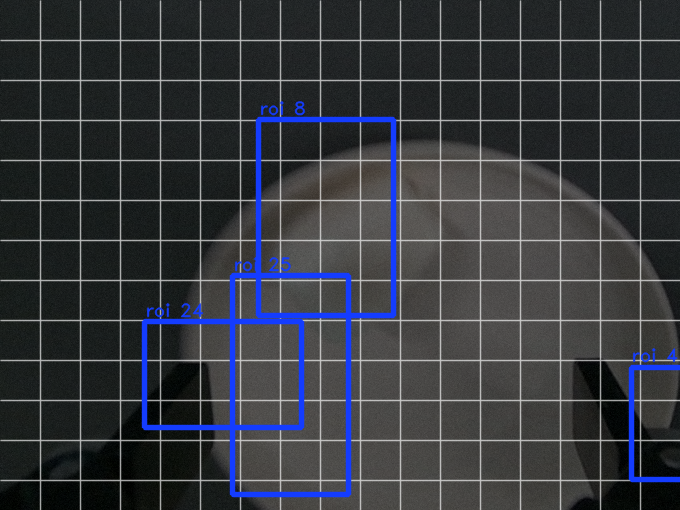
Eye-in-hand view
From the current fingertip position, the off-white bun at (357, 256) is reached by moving two centimetres left, two centimetres up and nine centimetres forward.
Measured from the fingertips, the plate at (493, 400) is twelve centimetres away.
